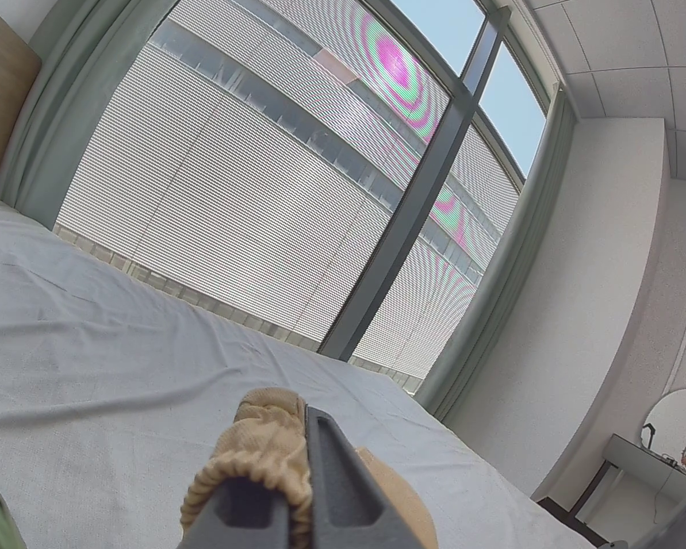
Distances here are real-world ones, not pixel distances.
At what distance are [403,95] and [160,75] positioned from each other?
1.185 meters

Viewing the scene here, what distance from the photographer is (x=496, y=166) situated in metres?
1.918

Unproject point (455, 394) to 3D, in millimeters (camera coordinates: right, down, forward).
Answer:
(742, 771, 1853)

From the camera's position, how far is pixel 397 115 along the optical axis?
144.4 cm

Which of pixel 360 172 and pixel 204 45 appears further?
pixel 360 172

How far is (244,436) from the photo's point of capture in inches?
2.53

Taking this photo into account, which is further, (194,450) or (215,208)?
(215,208)

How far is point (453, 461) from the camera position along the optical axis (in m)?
0.913

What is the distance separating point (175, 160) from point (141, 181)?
0.148 m

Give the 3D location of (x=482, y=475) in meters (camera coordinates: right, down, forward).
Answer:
(0.510, 0.702, 0.907)

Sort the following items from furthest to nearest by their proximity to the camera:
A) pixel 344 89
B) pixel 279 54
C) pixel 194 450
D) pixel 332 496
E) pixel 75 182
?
pixel 344 89 → pixel 279 54 → pixel 75 182 → pixel 194 450 → pixel 332 496

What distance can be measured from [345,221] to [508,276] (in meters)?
1.198

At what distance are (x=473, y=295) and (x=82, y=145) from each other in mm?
2240

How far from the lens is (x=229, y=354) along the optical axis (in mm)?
784

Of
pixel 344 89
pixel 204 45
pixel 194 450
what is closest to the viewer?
pixel 194 450

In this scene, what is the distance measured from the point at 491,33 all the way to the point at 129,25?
2.147 meters

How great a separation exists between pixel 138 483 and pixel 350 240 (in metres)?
1.316

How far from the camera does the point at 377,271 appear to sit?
1.513 m

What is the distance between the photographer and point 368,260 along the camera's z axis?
5.135 feet

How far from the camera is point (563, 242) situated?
192.2cm

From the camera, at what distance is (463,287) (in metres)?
1.934

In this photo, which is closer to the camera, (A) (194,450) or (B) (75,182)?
(A) (194,450)

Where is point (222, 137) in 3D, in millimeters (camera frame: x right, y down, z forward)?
(-451, -531, 1015)
